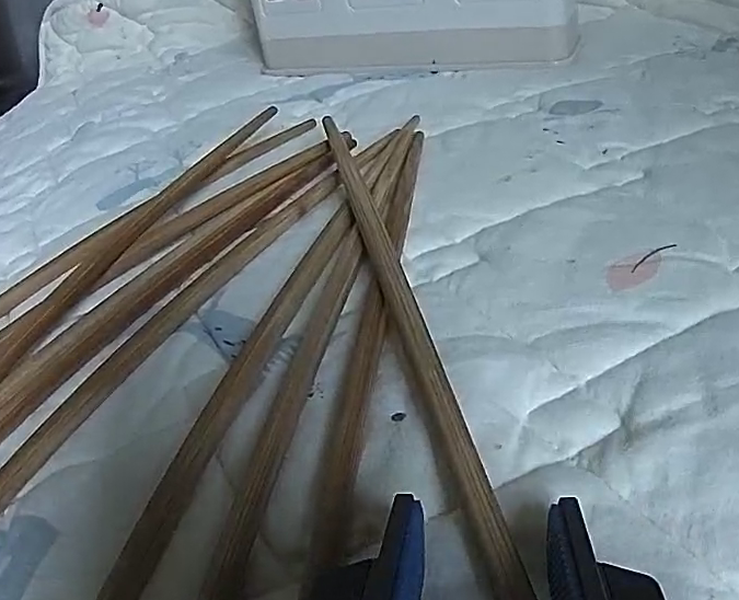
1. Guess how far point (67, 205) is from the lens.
Estimated at 30.7 cm.
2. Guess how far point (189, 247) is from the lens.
Estimated at 23.8 cm.
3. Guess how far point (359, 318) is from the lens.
Estimated at 18.5 cm.
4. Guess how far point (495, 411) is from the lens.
Estimated at 14.9 cm.
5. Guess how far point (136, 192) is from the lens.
Estimated at 29.9 cm.
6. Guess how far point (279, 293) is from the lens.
Estimated at 20.2 cm.
